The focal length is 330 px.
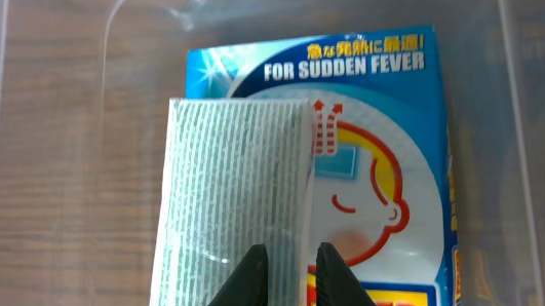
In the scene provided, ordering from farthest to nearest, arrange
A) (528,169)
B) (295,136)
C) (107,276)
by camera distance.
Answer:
1. (107,276)
2. (528,169)
3. (295,136)

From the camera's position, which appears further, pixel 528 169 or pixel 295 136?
pixel 528 169

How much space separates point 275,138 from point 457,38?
105 mm

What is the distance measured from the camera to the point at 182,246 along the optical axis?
0.110 m

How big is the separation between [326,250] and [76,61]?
18.6cm

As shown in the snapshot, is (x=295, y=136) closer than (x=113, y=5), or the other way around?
(x=295, y=136)

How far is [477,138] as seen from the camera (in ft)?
0.465

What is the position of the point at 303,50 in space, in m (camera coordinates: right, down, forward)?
(0.013, -0.041, 0.133)

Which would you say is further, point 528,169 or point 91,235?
point 91,235

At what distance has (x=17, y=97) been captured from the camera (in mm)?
205

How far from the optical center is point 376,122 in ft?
0.401

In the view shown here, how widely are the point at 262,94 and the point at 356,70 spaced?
38mm

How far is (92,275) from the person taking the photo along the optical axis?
180 millimetres

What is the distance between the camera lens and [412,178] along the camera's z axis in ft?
0.385

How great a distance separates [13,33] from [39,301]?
159 millimetres

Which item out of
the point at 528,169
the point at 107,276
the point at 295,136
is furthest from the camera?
the point at 107,276

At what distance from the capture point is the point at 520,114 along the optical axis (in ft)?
0.454

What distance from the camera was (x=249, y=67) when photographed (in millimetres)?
137

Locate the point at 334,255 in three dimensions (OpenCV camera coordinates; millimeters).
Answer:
(16, 26, 84)

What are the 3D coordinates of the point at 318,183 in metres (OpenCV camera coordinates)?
(0.018, 0.011, 0.125)

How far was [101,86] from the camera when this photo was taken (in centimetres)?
19.2

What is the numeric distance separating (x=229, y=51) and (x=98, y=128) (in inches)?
3.81
